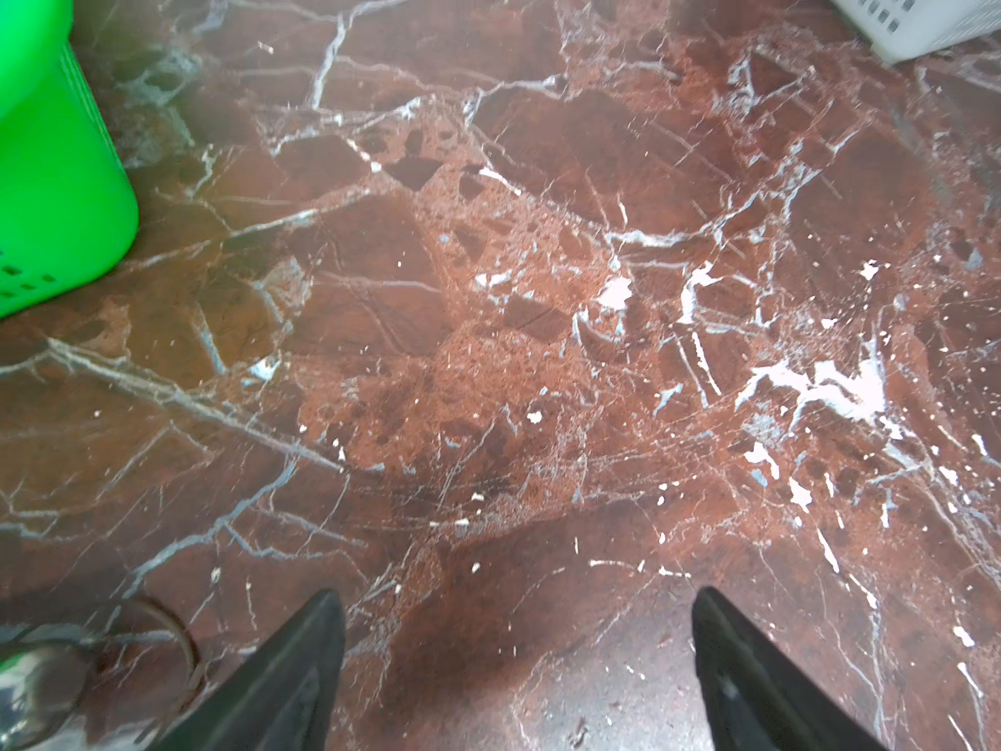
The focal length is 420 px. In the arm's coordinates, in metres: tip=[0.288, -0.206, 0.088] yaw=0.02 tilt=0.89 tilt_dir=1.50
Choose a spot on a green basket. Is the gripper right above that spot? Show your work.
Green basket: at (26, 191)
Going straight down, the gripper lands at: (491, 599)
Gap right in the picture ~ -0.168 m
Gap up in the picture ~ 0.122 m
Picture right, in the arm's axes = (cos(yaw), sin(yaw)) = (cos(0.02), sin(0.02)) = (1.000, 0.020)
Picture up, in the arm's axes = (-sin(yaw), cos(yaw)) = (-0.020, 1.000)
Move = gap right * picture right + gap up * picture up = -0.168 * (1.000, 0.020) + 0.122 * (-0.020, 1.000) = (-0.170, 0.119) m
Target = tip + move = (0.288, -0.206) + (-0.170, 0.119) = (0.118, -0.087) m
Distance to move = sqrt((-0.170)**2 + 0.119**2) = 0.208 m
Lined up (within 0.02 m)? 0.208 >= 0.02, so no
